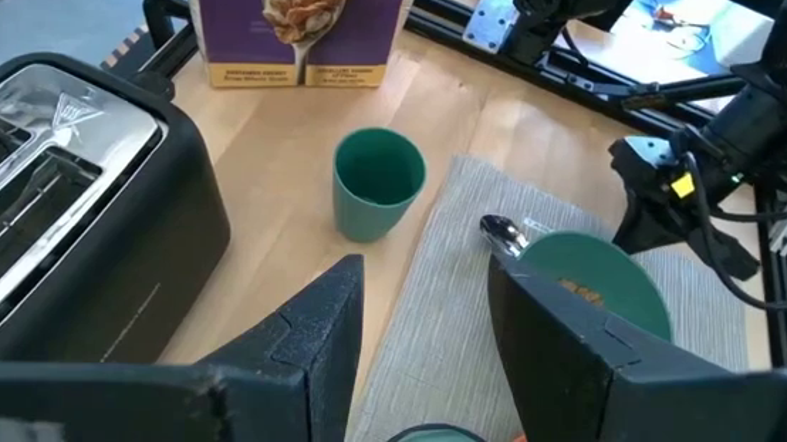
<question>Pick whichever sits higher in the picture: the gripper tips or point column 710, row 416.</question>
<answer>The gripper tips are higher in the picture.</answer>
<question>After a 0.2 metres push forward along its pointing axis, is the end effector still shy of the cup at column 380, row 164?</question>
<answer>Yes</answer>
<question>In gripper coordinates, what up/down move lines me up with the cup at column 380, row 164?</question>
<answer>It's 0.07 metres down in the gripper's frame.</answer>
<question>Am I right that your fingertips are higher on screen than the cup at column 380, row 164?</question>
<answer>No.</answer>
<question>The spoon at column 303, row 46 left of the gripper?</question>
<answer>Yes</answer>
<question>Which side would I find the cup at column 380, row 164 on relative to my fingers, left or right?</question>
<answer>Left, no doubt.</answer>
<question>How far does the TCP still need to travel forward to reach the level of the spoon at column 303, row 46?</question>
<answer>0.42 metres or so.</answer>
